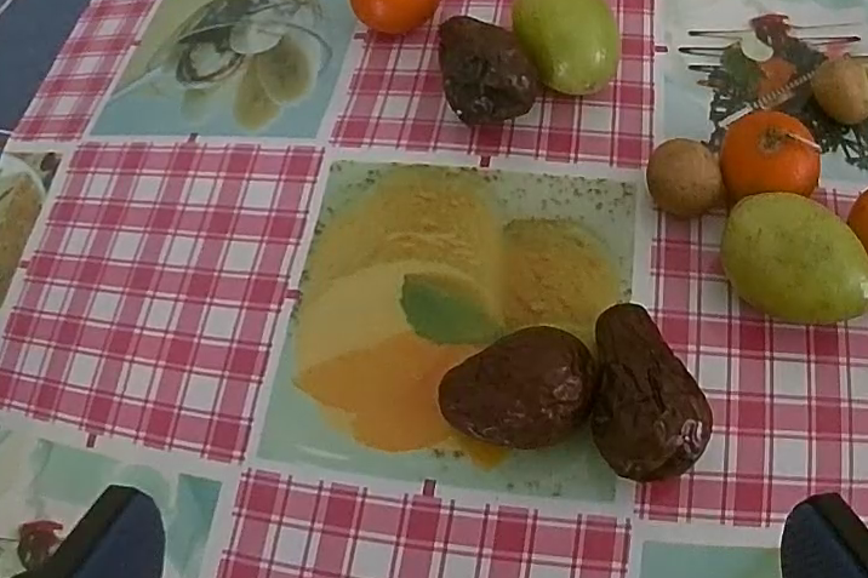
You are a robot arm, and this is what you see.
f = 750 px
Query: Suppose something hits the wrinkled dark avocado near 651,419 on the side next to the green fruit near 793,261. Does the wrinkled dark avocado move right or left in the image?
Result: left
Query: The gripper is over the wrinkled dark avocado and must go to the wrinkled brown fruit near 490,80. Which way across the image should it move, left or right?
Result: left
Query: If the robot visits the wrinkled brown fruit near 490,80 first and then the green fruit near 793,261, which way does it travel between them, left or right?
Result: right
